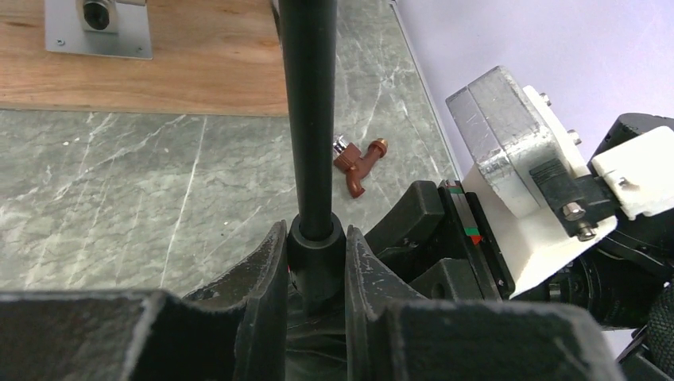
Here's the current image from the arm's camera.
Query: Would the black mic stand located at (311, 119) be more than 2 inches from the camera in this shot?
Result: yes
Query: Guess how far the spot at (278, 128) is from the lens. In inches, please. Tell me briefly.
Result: Roughly 18.3 inches from the viewpoint.
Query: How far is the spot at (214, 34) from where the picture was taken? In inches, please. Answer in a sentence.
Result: The spot at (214, 34) sits about 18.0 inches away.
